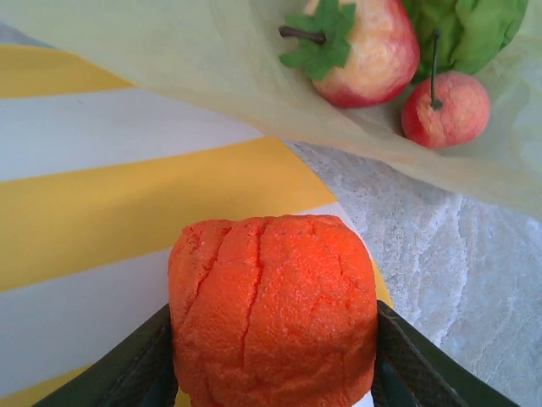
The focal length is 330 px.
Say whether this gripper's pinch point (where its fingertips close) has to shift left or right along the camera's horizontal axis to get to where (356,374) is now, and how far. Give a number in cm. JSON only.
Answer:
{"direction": "right", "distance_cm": 1.9}

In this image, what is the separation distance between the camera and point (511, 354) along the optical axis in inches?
7.09

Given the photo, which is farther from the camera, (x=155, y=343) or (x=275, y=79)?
(x=275, y=79)

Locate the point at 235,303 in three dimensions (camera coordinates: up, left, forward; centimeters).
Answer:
(-2.2, 0.8, 7.4)

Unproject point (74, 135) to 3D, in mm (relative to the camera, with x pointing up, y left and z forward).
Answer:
(25, 70, 117)

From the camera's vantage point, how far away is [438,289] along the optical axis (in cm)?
17.2

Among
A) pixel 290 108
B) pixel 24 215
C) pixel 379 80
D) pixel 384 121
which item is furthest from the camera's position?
pixel 384 121

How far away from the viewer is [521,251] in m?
0.208

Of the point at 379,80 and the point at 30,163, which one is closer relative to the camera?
the point at 30,163

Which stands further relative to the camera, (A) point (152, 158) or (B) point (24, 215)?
(A) point (152, 158)

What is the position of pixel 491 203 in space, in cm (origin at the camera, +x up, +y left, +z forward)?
(0.1, -14.2, 21.0)

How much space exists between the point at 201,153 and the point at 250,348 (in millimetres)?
84

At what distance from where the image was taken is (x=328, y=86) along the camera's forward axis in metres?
0.156

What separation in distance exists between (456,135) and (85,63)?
173 mm

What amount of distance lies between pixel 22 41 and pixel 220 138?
0.084 metres

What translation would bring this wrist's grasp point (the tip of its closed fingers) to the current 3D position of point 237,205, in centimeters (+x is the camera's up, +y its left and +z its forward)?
(3.3, 1.4, 3.8)

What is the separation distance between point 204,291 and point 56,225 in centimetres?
6.5

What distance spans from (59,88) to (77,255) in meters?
0.061

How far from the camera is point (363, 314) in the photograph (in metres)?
0.080

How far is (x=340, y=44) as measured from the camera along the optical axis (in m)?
0.141

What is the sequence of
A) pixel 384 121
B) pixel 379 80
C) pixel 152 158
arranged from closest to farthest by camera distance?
1. pixel 152 158
2. pixel 379 80
3. pixel 384 121

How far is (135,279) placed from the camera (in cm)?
11.3

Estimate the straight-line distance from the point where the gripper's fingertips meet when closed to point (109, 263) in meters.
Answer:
0.059

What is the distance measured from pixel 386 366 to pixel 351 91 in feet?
0.384

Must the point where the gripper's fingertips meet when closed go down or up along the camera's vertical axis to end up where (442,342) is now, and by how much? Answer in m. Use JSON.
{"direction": "down", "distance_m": 0.036}

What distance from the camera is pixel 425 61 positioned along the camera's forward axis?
18.5 centimetres

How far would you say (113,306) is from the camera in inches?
4.27
